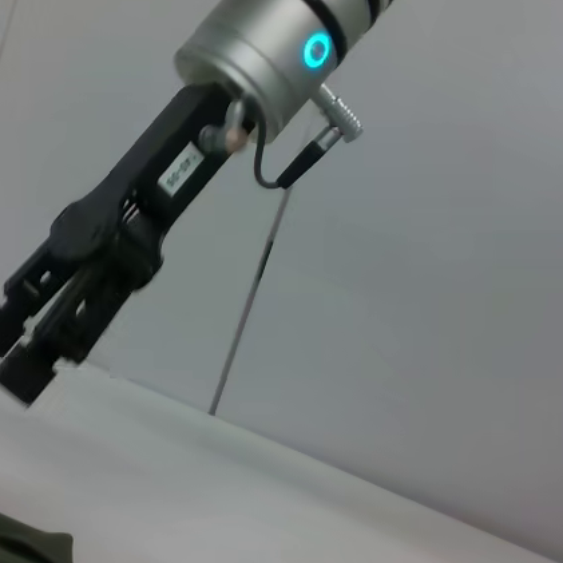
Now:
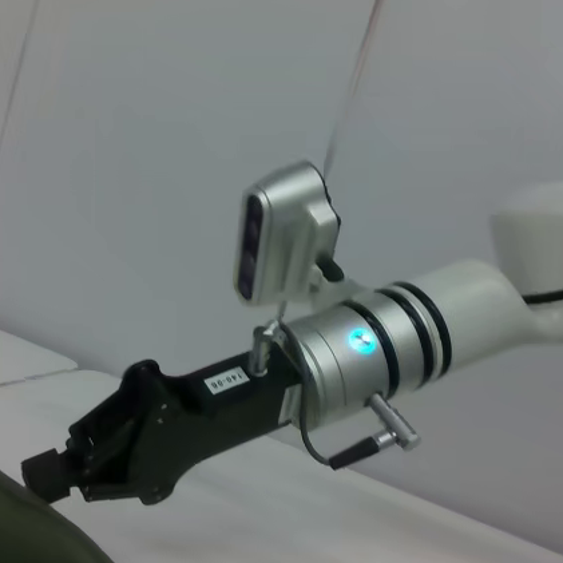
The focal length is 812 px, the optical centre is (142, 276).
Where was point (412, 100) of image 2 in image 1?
[381, 99]
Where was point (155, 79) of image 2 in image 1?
[133, 71]
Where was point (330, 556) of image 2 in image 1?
[286, 537]
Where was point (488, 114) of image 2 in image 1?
[454, 114]
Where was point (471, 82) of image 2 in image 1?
[438, 83]
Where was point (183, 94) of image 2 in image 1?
[160, 86]
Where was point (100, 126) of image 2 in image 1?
[78, 115]
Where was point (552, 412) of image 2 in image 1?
[508, 405]
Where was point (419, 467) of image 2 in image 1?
[378, 456]
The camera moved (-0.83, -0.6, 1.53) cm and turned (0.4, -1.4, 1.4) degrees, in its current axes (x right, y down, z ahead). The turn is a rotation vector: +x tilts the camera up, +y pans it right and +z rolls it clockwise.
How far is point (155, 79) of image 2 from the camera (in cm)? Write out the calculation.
Same point in image 1: (133, 71)
Lens distortion: small
Without the rotation = (133, 71) rotated by (-0.4, 1.4, -1.4) degrees = (148, 77)
Parallax in x = 148 - 155 = -7 px, too small to triangulate
Depth by eye ≈ 87.9 cm
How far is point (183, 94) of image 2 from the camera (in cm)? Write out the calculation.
Same point in image 1: (160, 86)
Lens distortion: small
Without the rotation = (160, 86) rotated by (-0.4, 1.4, -1.4) degrees = (175, 91)
Parallax in x = 175 - 183 = -8 px, too small to triangulate
Depth by eye ≈ 86.8 cm
